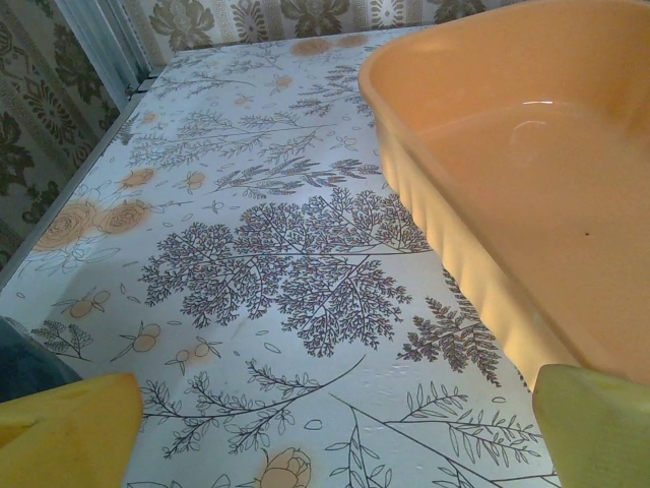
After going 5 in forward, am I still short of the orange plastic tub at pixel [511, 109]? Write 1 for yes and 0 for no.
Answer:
1
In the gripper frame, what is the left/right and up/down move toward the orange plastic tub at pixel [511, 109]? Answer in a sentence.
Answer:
In gripper coordinates, pointing the fingers straight at the orange plastic tub at pixel [511, 109] calls for a shift of 117 mm to the right and 39 mm up.
